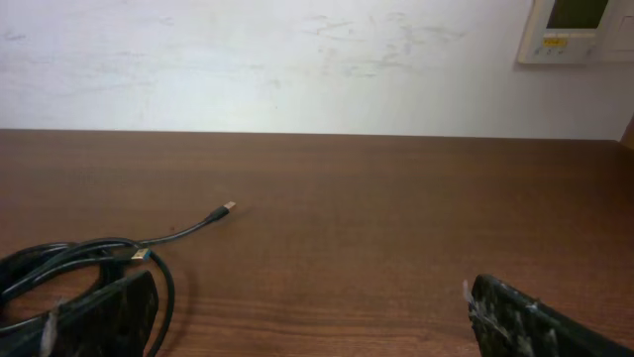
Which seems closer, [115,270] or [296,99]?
[115,270]

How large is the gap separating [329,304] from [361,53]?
42.4 cm

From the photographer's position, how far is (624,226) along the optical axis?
0.393m

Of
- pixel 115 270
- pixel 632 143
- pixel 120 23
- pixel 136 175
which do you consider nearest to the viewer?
pixel 115 270

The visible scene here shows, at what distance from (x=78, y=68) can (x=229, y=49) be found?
28.0 cm

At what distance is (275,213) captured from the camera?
1.365ft

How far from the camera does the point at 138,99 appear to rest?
0.600 m

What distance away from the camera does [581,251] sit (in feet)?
1.164

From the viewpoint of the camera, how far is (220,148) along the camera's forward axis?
23.25 inches

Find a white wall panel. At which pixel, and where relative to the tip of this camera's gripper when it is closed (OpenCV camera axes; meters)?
[575, 30], offset (0.421, -0.272, 0.419)

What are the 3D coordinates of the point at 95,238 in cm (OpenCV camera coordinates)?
(-25.6, 7.2, 37.3)

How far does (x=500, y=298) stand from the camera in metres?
0.080

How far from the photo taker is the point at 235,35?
54.3cm

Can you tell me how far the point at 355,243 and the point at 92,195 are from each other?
373mm

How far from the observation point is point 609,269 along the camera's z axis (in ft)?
1.092

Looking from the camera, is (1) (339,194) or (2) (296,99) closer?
(1) (339,194)

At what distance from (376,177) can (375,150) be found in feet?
0.319

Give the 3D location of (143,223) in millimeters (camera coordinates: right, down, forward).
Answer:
(-213, 58, 397)
